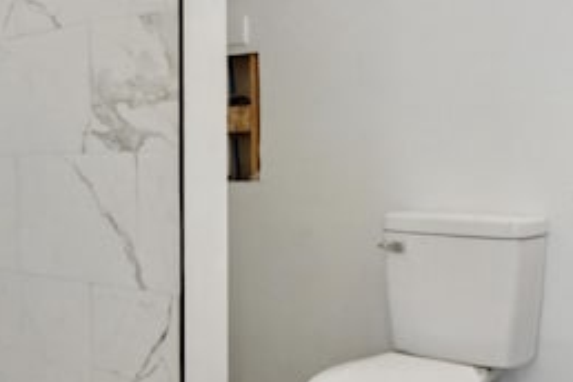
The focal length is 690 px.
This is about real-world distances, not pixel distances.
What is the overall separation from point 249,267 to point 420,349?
852 mm

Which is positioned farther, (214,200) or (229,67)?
(229,67)

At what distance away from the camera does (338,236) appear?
227cm

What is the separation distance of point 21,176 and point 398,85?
1.07 metres

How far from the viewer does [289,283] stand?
2412 millimetres

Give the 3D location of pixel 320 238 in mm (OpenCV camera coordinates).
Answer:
(124, 157, 2317)

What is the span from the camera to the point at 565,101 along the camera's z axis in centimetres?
173

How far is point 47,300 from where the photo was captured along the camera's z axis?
6.27 feet

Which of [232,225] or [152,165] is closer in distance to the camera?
[152,165]

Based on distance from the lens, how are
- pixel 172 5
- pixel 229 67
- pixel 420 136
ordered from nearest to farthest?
pixel 172 5 → pixel 420 136 → pixel 229 67

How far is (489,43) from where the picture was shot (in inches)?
73.5

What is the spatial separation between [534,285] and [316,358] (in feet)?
2.82

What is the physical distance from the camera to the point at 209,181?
1.66m

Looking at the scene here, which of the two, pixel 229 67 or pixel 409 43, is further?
pixel 229 67

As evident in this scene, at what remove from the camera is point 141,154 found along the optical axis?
5.48 feet

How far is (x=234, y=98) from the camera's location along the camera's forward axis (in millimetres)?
2537

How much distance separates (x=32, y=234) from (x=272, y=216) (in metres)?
0.79

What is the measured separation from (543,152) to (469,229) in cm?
29

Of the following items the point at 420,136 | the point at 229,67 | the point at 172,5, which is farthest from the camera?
the point at 229,67

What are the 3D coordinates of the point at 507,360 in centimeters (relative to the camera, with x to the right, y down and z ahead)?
(56, 43, 171)

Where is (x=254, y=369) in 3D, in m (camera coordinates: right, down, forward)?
(-0.10, 0.63, 2.54)

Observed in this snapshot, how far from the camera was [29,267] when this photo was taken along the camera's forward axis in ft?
6.42

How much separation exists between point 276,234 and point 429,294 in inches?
29.7
